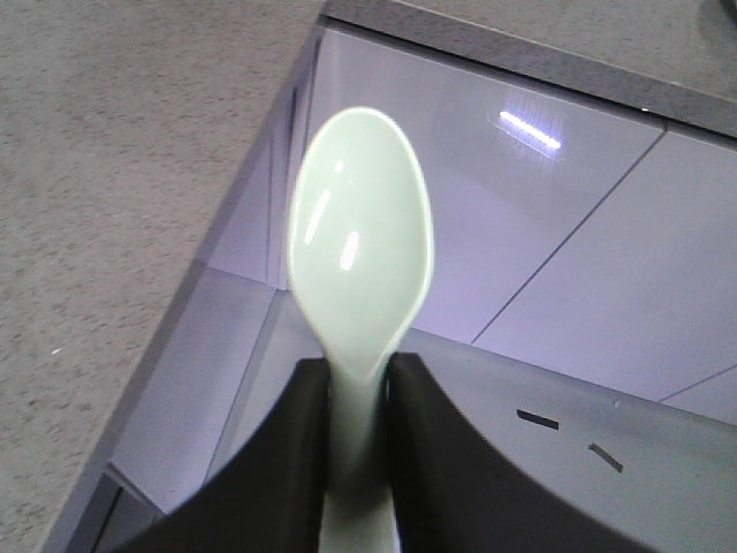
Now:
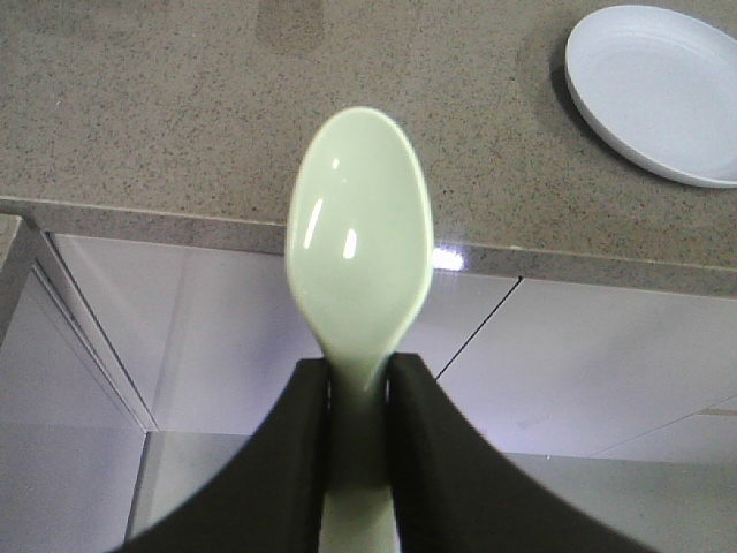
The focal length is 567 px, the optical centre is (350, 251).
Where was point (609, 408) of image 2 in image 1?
[699, 321]
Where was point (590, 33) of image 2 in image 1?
out of view
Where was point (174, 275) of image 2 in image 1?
[392, 81]
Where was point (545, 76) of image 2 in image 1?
out of view
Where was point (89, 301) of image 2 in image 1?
[314, 104]
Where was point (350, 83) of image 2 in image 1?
out of view
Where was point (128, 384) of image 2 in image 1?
hidden
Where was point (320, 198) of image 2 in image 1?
moved
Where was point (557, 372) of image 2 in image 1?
[663, 258]
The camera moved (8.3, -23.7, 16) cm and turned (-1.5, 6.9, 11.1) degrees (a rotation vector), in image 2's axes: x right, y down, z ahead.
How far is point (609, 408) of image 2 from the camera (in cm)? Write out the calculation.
In image 1: (699, 321)
Lens distortion: small
Corrected for the turn = (699, 321) rotated by (1.5, -6.9, -11.1) degrees = (616, 244)
Parallax in y = 244 - 408 = -164 px
Pixels from centre = 244 - 251 = -7 px
Depth = (focal length * move down - pixels from centre * move ahead) / parallax = (567 * (-23.7) - (-7) * 16) / (-164) = (-13437.9 - (-112)) / (-164) = -13325.9 / (-164) = 81.3 cm
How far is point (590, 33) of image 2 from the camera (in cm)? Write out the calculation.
In image 1: out of view, so can't triangulate
Depth by eye ≈ 55.4 cm
